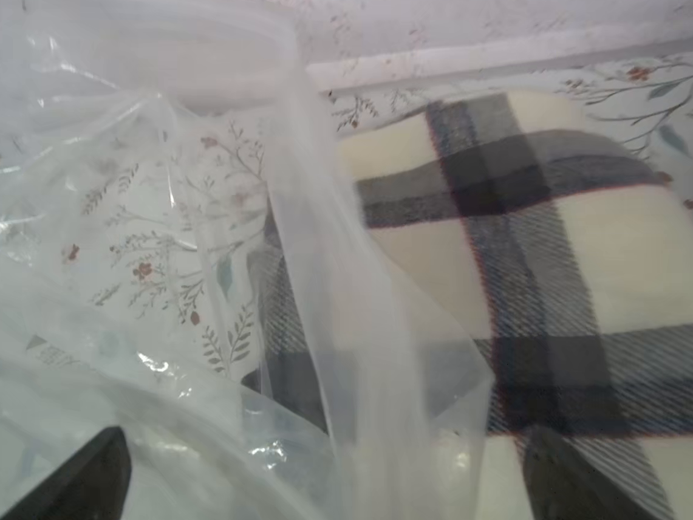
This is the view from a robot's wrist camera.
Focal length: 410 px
the surface at 169,517 ↔ the surface at 105,184 distance:
282 mm.
closest to lens, the surface at 169,517 or the surface at 107,359:
The surface at 169,517.
the surface at 201,355 distance from lens:
289 mm.
viewer distance to the surface at 105,184:
382 mm.
distant one of the surface at 59,408, the surface at 476,268:
The surface at 59,408.
the surface at 375,164 camera depth:
291 mm.
